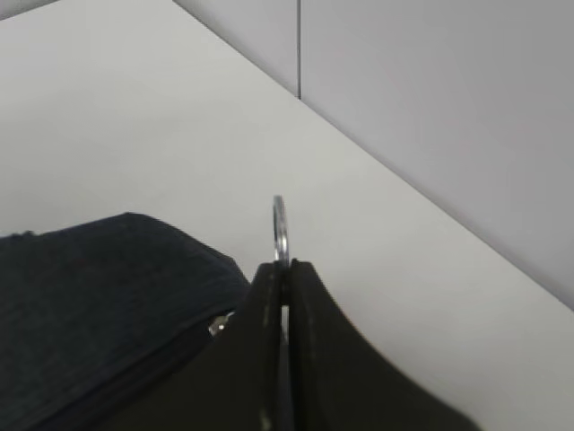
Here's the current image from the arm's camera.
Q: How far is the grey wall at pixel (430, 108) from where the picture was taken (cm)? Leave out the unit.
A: 35.6
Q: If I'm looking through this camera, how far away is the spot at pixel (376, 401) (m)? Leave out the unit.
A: 0.061
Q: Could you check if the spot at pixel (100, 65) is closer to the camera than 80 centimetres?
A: Yep.
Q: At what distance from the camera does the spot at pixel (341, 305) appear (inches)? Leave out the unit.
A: 12.8
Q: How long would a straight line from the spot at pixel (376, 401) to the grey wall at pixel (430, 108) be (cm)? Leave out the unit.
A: 32.8
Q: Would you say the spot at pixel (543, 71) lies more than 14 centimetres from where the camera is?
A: Yep.
